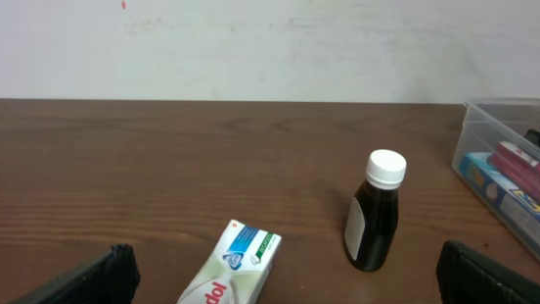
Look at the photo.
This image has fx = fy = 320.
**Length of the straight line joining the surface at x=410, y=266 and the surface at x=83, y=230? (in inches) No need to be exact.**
~13 inches

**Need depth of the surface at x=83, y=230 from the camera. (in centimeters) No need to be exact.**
About 33 centimeters from the camera.

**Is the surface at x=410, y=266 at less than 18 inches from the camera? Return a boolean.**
true

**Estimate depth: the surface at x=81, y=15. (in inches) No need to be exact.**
About 21 inches.

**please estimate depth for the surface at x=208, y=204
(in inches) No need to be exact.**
Looks like 15 inches.

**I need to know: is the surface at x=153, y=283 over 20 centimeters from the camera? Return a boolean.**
true

